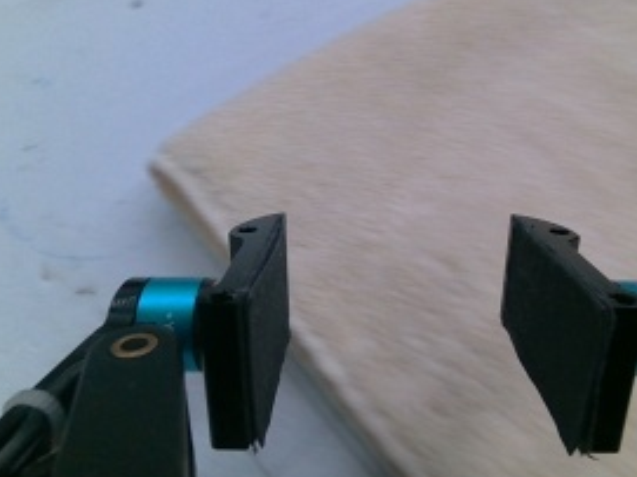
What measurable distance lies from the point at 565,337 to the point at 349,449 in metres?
0.073

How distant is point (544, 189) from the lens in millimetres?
176

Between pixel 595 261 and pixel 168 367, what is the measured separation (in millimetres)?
145

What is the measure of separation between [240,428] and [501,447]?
3.39 inches

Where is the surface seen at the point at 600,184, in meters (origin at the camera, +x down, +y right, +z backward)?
(-0.019, 0.102, -0.177)

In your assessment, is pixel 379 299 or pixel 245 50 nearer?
pixel 379 299

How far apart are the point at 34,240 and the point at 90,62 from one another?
0.278ft

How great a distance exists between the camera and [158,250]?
0.164 meters

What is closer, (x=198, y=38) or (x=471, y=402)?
(x=471, y=402)

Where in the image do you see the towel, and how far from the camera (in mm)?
(577, 125), 192 mm

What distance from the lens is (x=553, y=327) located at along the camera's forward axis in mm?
83

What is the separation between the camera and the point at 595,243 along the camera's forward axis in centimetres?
16.4

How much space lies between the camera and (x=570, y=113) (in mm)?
195

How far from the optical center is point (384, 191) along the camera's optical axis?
0.175 m

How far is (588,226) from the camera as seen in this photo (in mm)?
168

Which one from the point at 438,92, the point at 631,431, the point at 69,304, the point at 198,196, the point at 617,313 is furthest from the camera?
the point at 438,92

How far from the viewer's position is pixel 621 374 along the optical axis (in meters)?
0.070

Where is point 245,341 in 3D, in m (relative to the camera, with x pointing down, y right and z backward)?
(0.015, -0.010, -0.074)
